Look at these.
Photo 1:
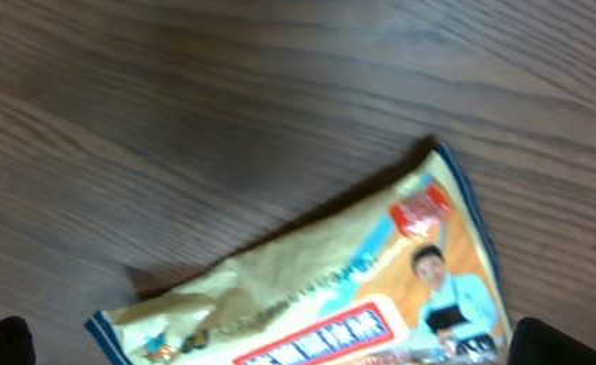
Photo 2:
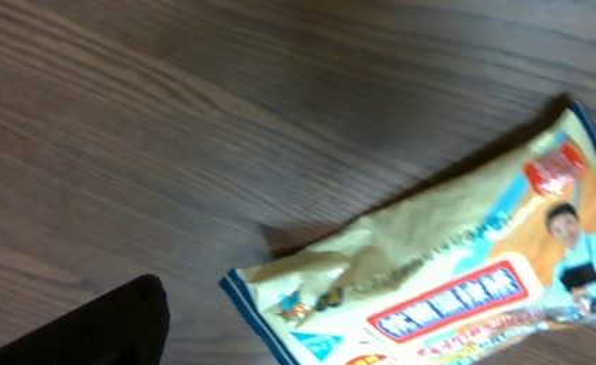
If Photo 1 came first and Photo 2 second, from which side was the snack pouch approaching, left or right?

left

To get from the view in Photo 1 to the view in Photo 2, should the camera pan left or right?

left

